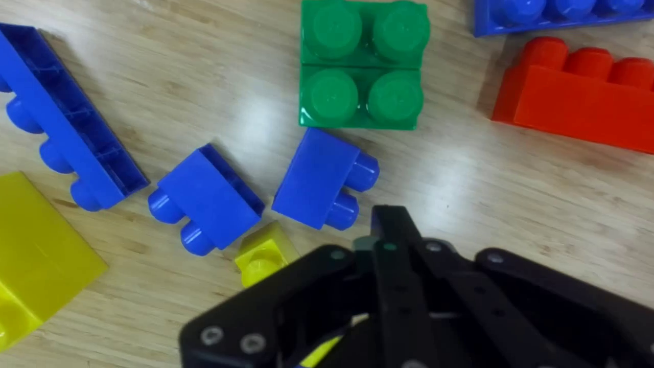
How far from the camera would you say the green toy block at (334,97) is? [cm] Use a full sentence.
In camera coordinates, the green toy block at (334,97) has a depth of 17.3 centimeters.
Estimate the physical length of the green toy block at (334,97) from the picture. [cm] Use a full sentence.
Judging from the image, the green toy block at (334,97) is about 5.8 centimeters long.
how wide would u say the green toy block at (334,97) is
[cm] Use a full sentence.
The real-world width of the green toy block at (334,97) is close to 2.9 centimeters.
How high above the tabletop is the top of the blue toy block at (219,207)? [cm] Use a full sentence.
Measured up from the tabletop, the highest point of the blue toy block at (219,207) is at 3.2 centimeters.
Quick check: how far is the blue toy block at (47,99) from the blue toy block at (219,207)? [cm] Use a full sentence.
A straight line from the blue toy block at (47,99) to the blue toy block at (219,207) would be 12.1 centimeters long.
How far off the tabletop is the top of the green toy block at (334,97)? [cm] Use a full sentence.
Measured up from the tabletop, the highest point of the green toy block at (334,97) is at 10.0 centimeters.
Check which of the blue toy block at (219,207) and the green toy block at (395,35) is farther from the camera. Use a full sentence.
Checking the blue toy block at (219,207) against the green toy block at (395,35), the farther from the camera turns out to be the blue toy block.
